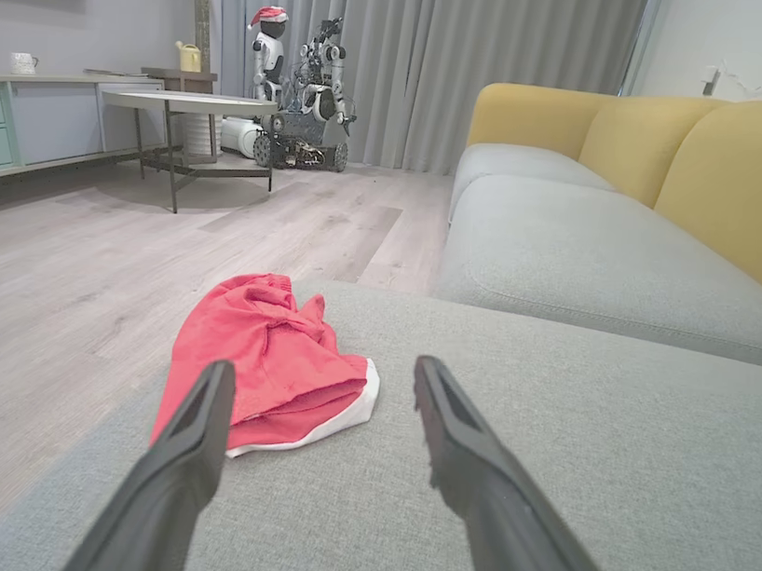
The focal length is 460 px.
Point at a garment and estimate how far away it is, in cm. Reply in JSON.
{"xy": [306, 388], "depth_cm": 30.7}
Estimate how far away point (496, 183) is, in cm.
141.2
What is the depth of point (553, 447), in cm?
31.0
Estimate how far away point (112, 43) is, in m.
2.610
